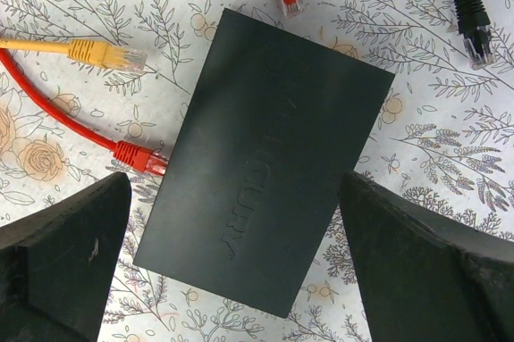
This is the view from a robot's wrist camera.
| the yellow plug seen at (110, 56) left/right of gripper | Left |
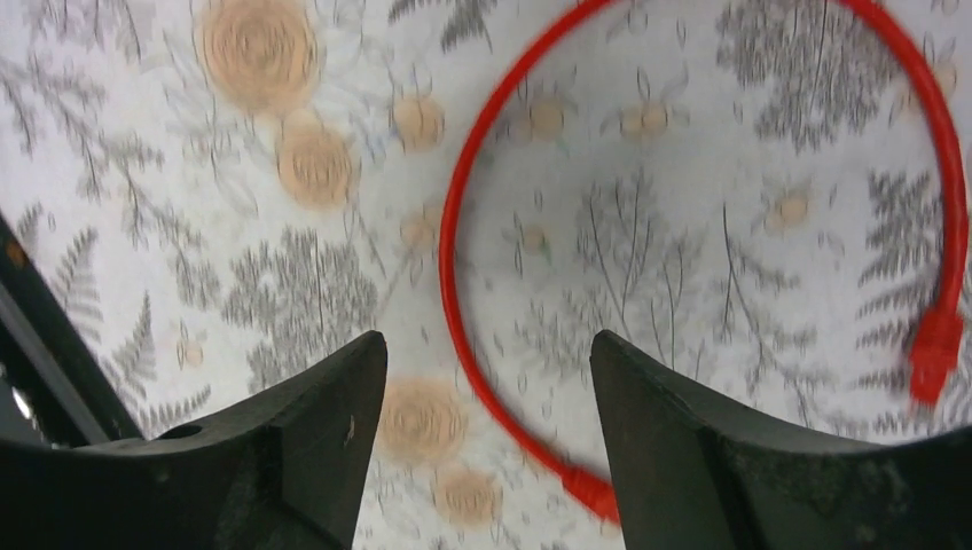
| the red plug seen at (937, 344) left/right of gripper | Right |
